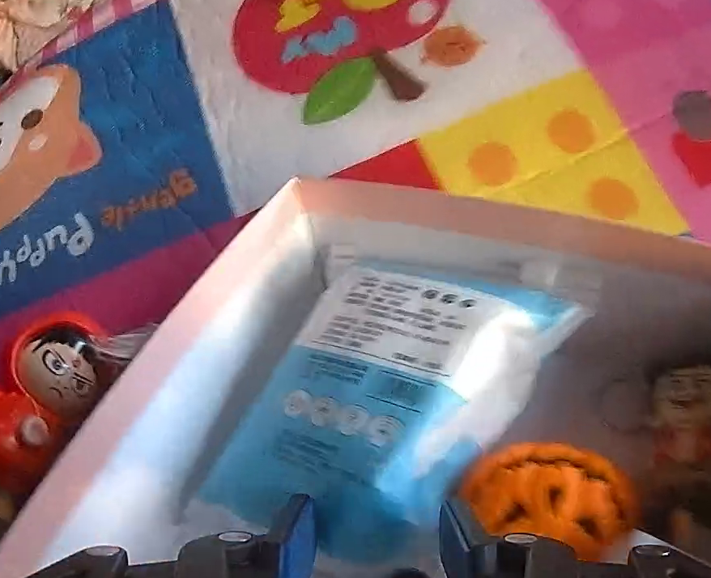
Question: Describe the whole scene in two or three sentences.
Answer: An open white box sits on a colourful cloth or mat printed with cartoon pictures, including an animal face and a red fruit. Inside the box are a blue and white packet, a round orange object and a small figure. A red toy with a painted face lies outside the box on the left, and the dark and blue tips of a gripper show at the bottom.

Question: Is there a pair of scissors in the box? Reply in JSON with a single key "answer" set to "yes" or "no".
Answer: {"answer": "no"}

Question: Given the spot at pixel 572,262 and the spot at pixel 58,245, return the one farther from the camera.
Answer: the spot at pixel 58,245

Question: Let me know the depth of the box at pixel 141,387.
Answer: approximately 0.170 m

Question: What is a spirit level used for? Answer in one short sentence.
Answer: It is used to check whether a surface is level or upright.

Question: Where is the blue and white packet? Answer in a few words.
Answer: Inside the white box.

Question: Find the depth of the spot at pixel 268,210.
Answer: approximately 0.219 m

